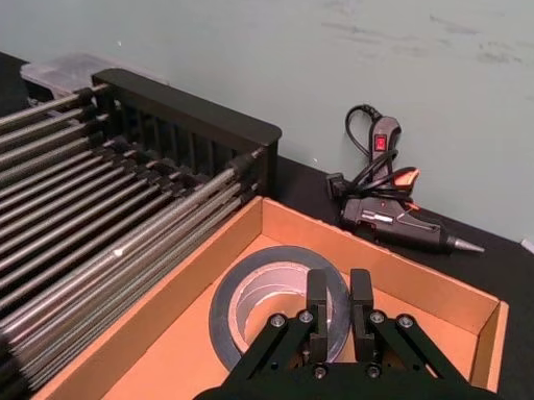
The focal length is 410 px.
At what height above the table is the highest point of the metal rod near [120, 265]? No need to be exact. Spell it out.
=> Eight centimetres.
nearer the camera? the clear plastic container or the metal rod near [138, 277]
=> The metal rod.
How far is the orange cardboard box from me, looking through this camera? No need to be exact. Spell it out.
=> Twenty-six centimetres.
